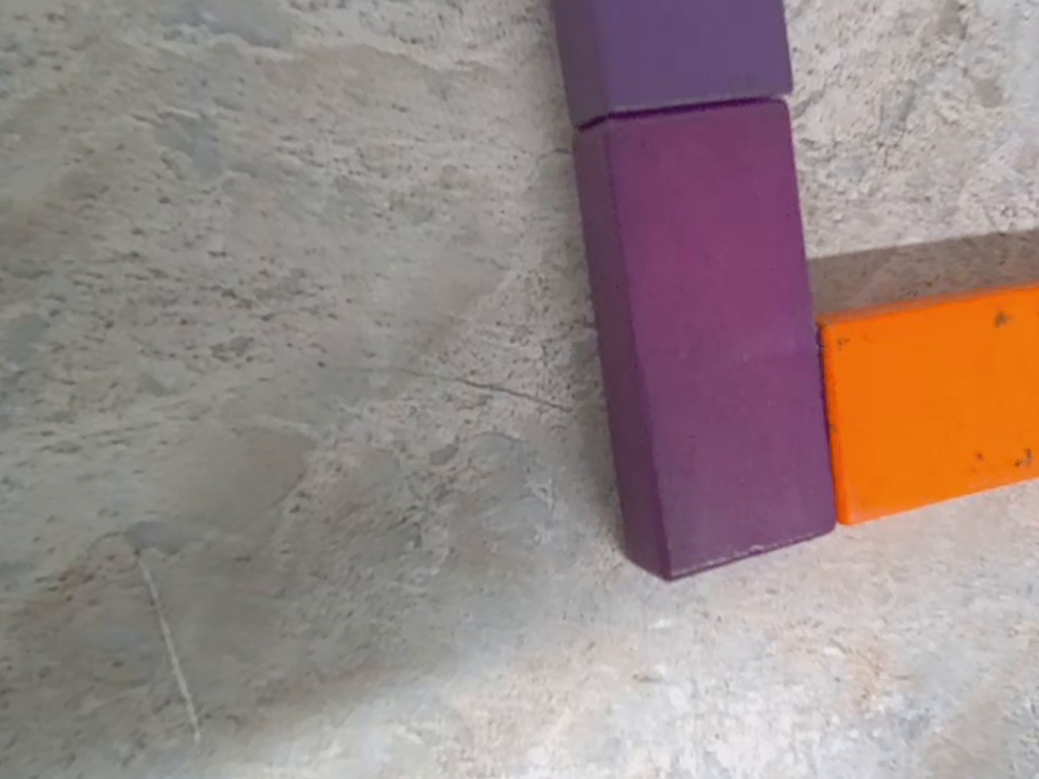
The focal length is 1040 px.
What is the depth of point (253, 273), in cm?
12.8
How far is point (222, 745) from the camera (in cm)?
12.9
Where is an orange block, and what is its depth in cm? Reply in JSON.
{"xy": [980, 391], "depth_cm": 15.8}
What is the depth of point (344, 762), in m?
0.135
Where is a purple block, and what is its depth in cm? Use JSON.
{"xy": [692, 183], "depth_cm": 13.7}
